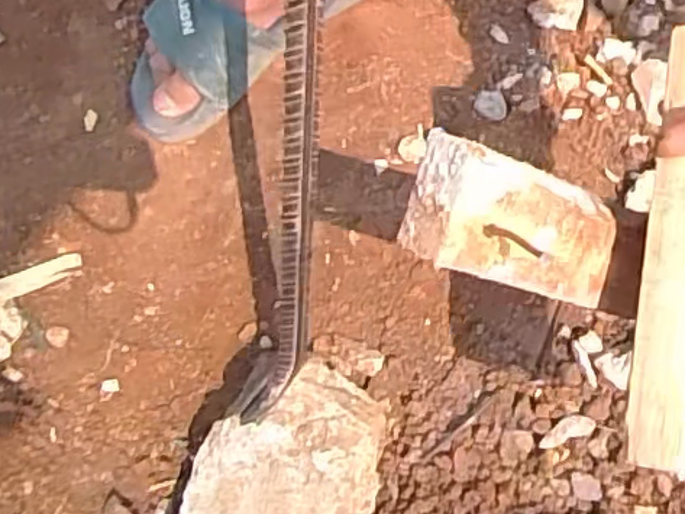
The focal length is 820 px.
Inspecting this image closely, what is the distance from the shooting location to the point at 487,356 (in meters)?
0.595

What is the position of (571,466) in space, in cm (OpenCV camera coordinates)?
(15.6, 14.3, 54.3)

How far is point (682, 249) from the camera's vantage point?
367mm

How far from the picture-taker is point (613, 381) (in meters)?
0.546

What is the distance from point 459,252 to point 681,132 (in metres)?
0.111

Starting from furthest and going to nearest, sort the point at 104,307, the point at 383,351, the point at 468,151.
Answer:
the point at 104,307, the point at 383,351, the point at 468,151

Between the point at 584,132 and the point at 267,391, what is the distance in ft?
1.078

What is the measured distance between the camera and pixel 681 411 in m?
0.365

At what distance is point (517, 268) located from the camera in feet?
1.262

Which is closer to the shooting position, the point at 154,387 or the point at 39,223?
the point at 154,387

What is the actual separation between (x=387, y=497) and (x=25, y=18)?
0.613 meters

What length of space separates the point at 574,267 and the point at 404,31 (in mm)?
399

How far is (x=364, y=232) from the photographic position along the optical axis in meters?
0.659

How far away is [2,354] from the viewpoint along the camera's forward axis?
2.479 feet

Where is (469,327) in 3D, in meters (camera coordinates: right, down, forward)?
(0.095, 0.053, 0.605)

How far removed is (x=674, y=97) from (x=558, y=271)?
9.7cm

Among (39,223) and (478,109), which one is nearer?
(478,109)

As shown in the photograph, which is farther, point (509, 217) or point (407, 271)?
point (407, 271)

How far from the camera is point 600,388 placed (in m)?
0.557

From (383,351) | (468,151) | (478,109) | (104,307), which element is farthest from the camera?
(104,307)

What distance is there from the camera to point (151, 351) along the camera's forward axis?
2.347ft

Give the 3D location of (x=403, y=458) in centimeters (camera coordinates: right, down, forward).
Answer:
(4.4, 14.6, 58.5)

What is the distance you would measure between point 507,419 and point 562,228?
22.2cm
